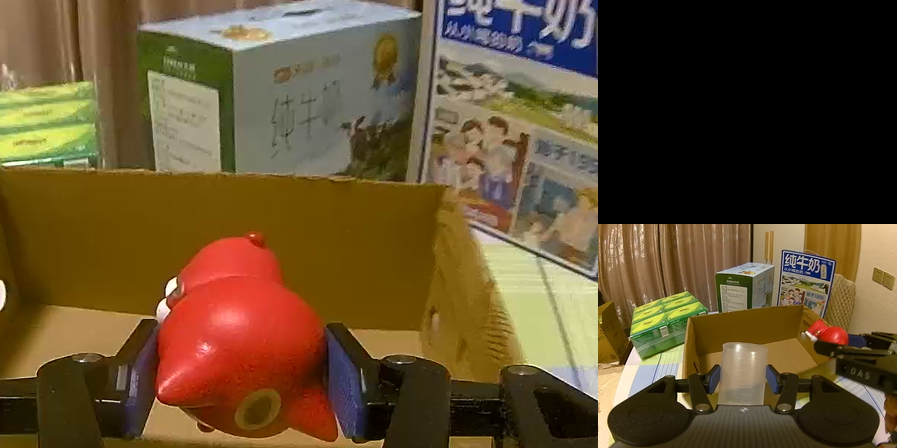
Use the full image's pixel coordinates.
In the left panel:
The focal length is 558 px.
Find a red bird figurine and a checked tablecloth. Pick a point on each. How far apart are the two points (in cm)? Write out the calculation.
Red bird figurine: pixel (244, 348), depth ≈ 11.7 cm
Checked tablecloth: pixel (563, 320), depth ≈ 41.4 cm
Offset in the image plane ≈ 28.4 cm
Depth offset = 41.4 - 11.7 = 29.7 cm
Distance = √(offset in the image plane² + depth offset²) = √(28.4² + 29.7²) = 41.1 cm
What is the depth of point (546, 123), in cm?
44.8
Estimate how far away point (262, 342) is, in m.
0.118
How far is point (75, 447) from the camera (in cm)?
6.6
